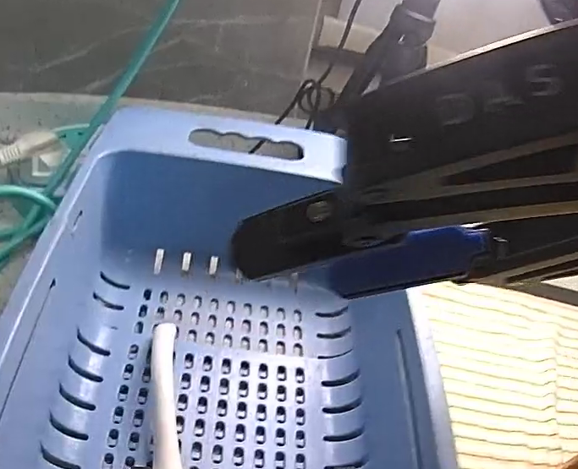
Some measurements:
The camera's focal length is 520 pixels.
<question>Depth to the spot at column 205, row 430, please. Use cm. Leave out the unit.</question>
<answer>24.0</answer>
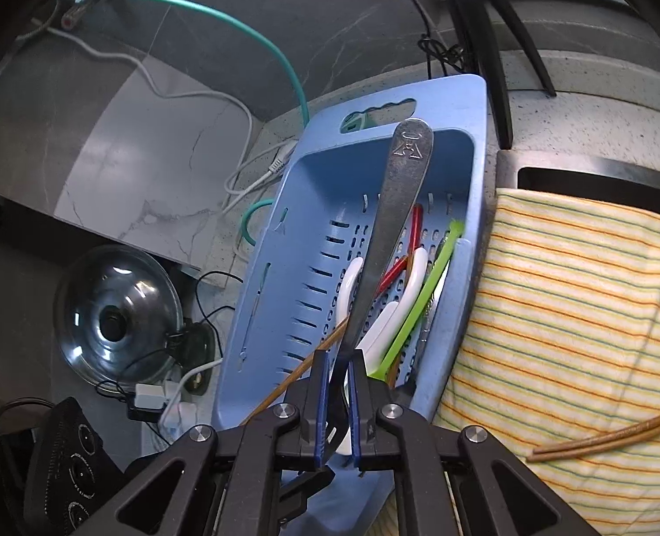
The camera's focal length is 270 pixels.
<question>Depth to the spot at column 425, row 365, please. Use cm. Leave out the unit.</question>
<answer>11.2</answer>
